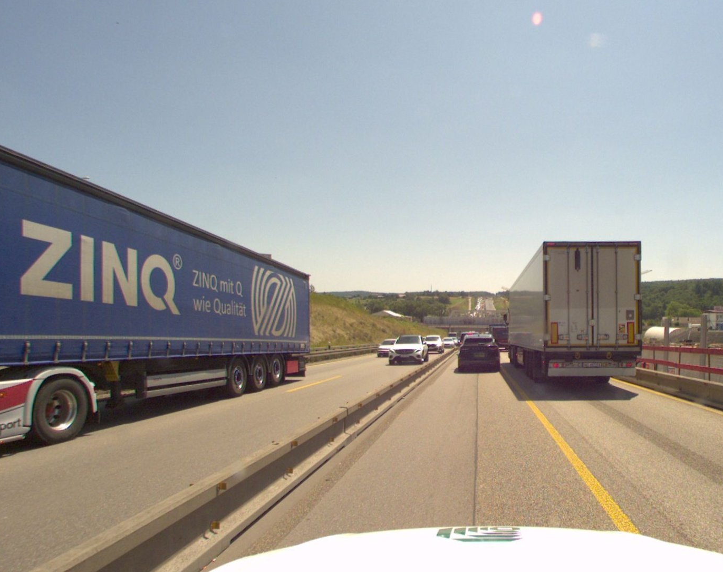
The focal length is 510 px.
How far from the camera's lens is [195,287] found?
1238 cm

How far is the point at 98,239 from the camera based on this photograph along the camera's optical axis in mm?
9529

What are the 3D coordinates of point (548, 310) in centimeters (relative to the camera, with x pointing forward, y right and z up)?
(1223, 477, -57)

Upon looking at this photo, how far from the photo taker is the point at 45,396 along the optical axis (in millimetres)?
8332

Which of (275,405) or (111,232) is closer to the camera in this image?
(111,232)

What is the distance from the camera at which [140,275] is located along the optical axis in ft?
34.5

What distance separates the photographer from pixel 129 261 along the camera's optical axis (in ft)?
33.8

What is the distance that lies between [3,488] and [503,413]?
23.7 ft

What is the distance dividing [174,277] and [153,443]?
14.3 ft

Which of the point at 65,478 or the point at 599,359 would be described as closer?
the point at 65,478

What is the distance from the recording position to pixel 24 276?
26.7 ft

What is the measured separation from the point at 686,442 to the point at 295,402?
28.4ft

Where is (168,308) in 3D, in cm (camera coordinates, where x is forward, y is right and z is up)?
(1129, -365, -51)

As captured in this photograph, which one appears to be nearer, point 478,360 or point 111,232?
point 111,232

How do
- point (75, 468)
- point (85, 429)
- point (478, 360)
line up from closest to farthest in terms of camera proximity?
1. point (75, 468)
2. point (85, 429)
3. point (478, 360)

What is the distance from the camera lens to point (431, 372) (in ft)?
65.8

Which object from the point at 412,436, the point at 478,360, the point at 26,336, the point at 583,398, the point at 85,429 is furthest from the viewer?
the point at 478,360

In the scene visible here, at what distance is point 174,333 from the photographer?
37.5ft

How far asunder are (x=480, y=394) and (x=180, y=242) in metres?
7.66

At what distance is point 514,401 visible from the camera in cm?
1102

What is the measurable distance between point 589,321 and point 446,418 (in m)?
5.50

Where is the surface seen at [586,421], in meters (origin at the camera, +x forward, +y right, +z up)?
(8.10, 3.91, -2.30)

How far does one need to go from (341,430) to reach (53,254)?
4.91 metres
